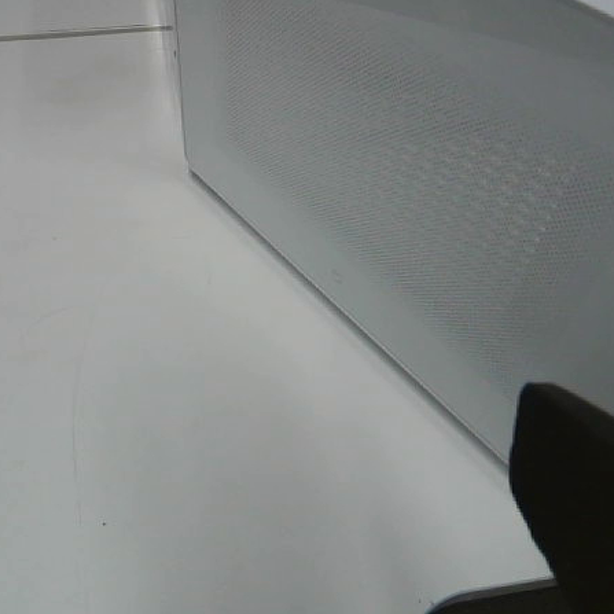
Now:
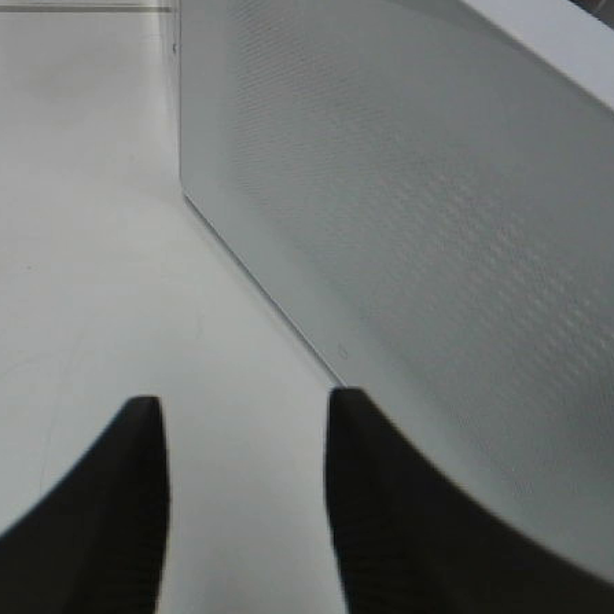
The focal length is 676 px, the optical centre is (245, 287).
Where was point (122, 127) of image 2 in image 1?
[133, 123]
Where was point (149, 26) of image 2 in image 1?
[153, 42]
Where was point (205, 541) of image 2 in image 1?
[224, 449]
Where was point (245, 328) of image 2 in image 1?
[251, 277]
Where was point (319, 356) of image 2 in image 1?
[320, 295]
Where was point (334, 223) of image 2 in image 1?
[318, 149]
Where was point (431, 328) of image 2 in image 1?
[407, 222]
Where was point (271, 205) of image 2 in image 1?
[264, 152]
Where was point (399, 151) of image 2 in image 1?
[360, 59]
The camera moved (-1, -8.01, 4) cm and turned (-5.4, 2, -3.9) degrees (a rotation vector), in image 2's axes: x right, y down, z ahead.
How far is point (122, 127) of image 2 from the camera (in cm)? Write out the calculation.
Same point in image 1: (133, 123)
Lens distortion: small
Without the rotation = (133, 123) rotated by (5.4, -2, 3.9) degrees = (119, 44)
Shift in y = 44 - 127 = -83 px
Pixels from centre = 44 - 287 = -243 px
Depth = (focal length · move down - pixels from centre · move ahead) / shift = (676 · (-8.01) - (-243) · 4) / (-83) = (-5414.76 - (-972)) / (-83) = -4442.76 / (-83) = 53.5 cm
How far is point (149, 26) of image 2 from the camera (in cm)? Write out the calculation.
Same point in image 1: (153, 42)
Lens distortion: small
Without the rotation = (153, 42) rotated by (5.4, -2, 3.9) degrees = (145, -41)
Shift in y = -41 - 26 = -67 px
Pixels from centre = -41 - 287 = -328 px
Depth = (focal length · move down - pixels from centre · move ahead) / shift = (676 · (-8.01) - (-328) · 4) / (-67) = (-5414.76 - (-1312)) / (-67) = -4102.76 / (-67) = 61.2 cm
